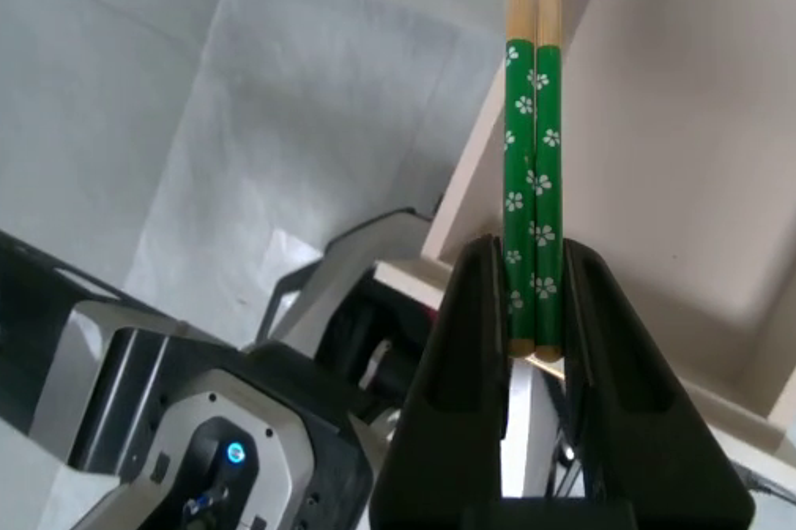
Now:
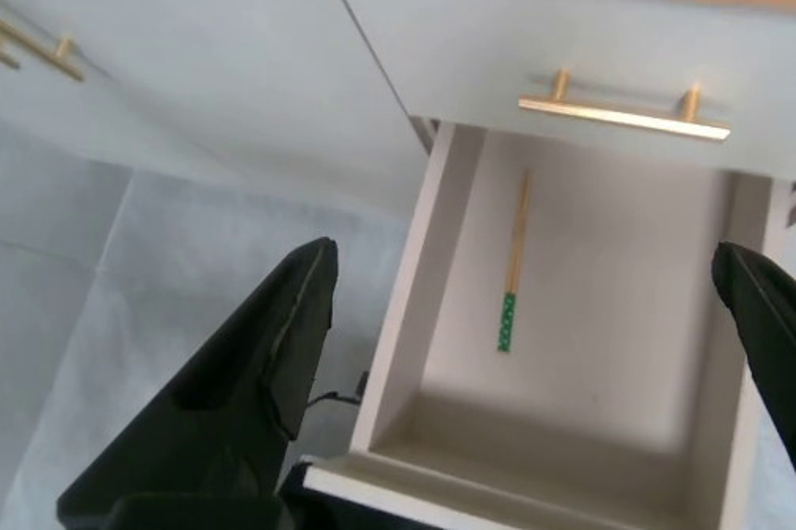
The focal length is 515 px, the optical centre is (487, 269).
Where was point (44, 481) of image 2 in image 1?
[163, 246]
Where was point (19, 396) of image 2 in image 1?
[140, 167]
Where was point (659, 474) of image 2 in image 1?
[724, 344]
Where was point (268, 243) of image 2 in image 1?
[364, 50]
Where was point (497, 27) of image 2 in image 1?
out of view
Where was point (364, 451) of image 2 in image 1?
[434, 259]
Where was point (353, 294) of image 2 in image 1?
[445, 115]
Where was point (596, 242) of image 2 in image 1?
[721, 88]
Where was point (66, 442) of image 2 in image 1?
[179, 215]
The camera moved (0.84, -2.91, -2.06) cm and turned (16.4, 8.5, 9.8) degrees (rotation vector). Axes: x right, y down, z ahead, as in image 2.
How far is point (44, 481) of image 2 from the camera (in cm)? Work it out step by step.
Match in image 1: (163, 246)
Lens distortion: small
Corrected for the turn = (163, 246) rotated by (-16.4, -8.5, -9.8) degrees = (39, 475)
Shift in y = 475 - 481 = -6 px, too small to triangulate
Depth by eye: about 116.8 cm
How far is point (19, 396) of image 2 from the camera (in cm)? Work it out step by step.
Match in image 1: (140, 167)
Lens distortion: small
Corrected for the turn = (140, 167) rotated by (-16.4, -8.5, -9.8) degrees = (14, 387)
Shift in y = 387 - 396 = -9 px, too small to triangulate
Depth by eye: about 112.8 cm
